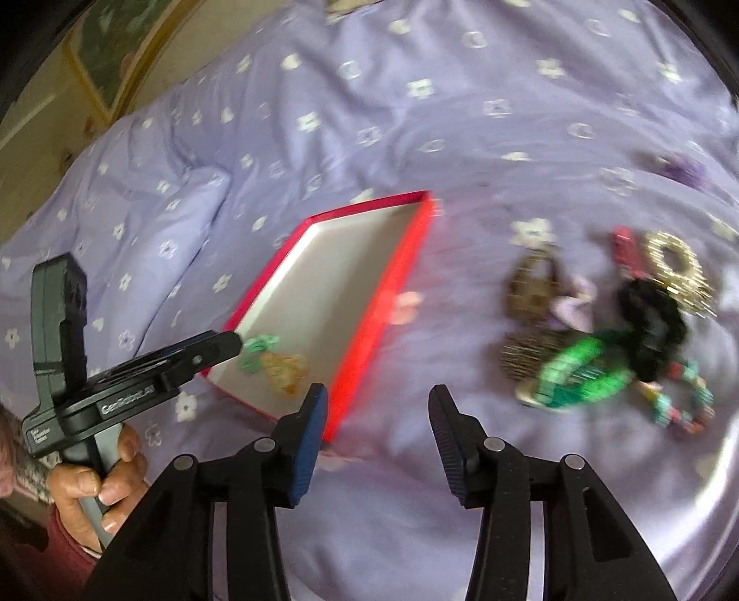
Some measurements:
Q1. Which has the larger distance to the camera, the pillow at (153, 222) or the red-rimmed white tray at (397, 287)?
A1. The pillow, I'd say.

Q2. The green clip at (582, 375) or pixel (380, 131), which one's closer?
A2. The green clip at (582, 375).

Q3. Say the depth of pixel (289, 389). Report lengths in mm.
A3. I'd say 232 millimetres.

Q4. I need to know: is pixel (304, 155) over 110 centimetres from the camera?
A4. Nope.

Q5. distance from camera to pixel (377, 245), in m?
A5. Roughly 0.328 metres from the viewpoint.

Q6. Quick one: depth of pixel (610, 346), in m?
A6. 0.134 metres, roughly.

